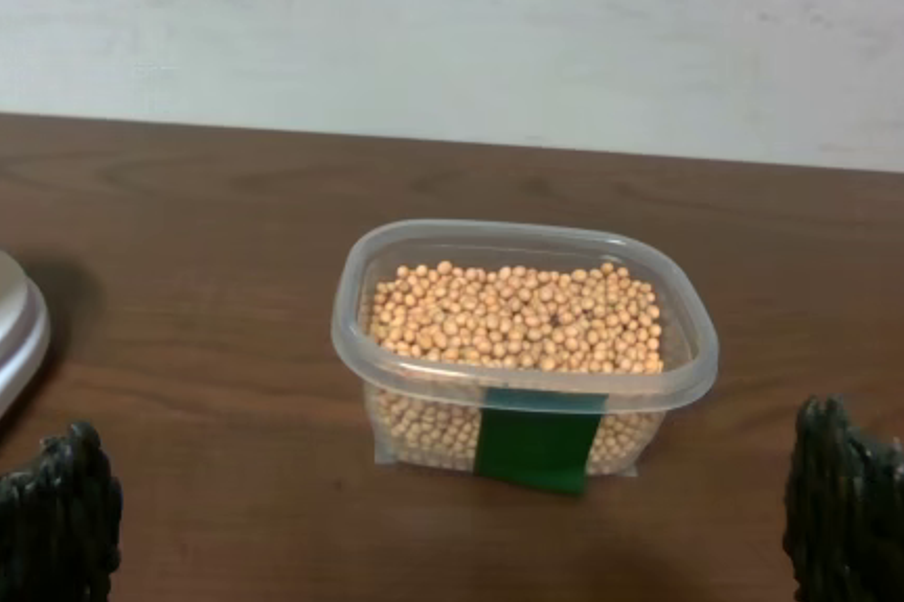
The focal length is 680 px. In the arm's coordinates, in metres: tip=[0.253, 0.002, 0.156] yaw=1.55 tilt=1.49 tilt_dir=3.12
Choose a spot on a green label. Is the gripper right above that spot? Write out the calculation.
Green label: at (532, 452)
Where the gripper would land: below the picture
Error right in the picture ≈ 0.048 m
Error up in the picture ≈ 0.139 m
Picture right, in the arm's axes = (cos(yaw), sin(yaw)) = (cos(1.55), sin(1.55)) = (0.021, 1.000)
Picture up, in the arm's axes = (-sin(yaw), cos(yaw)) = (-1.000, 0.021)
Move = error right × picture right + error up × picture up = 0.048 × (0.021, 1.000) + 0.139 × (-1.000, 0.021) = (-0.138, 0.051) m
New position = tip + move = (0.253, 0.002) + (-0.138, 0.051) = (0.115, 0.053) m
Distance to move = √((-0.138)² + 0.051²) = 0.147 m
Lined up (within 0.02 m)? 0.147 ≥ 0.02, so no
